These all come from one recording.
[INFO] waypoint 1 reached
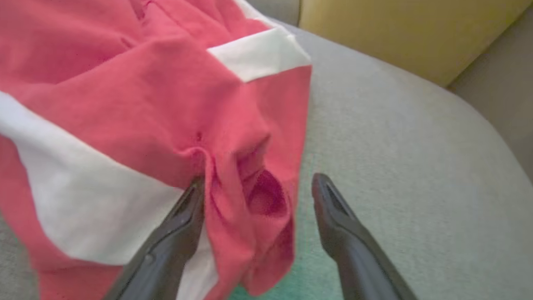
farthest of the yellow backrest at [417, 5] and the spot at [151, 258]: The yellow backrest at [417, 5]
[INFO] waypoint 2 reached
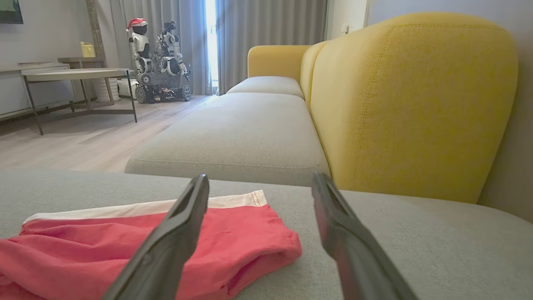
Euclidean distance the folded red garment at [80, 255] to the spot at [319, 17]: 379 cm
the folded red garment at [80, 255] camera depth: 23 cm
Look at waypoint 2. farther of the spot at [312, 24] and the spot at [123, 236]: The spot at [312, 24]
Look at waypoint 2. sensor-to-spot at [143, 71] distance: 345 cm
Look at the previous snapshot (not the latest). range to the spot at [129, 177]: 8 cm
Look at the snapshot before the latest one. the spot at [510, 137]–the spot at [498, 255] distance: 30 cm
